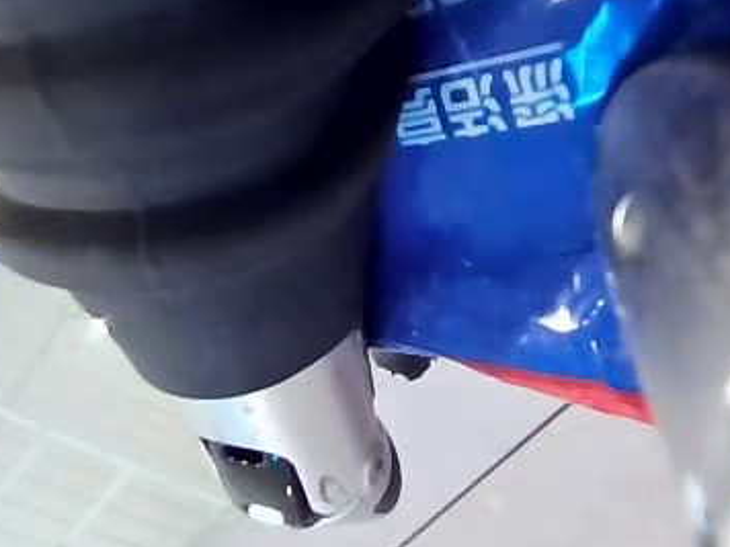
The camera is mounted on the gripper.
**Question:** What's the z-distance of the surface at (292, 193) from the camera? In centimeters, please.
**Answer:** 7.0 centimeters

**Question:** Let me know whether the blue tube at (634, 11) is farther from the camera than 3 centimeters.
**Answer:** yes

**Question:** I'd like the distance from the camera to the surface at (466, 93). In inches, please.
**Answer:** 2.9 inches

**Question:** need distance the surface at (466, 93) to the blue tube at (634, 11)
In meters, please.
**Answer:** 0.020 meters

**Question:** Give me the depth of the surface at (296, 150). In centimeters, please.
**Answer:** 6.7 centimeters

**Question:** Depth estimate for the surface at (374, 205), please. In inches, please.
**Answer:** 3.1 inches

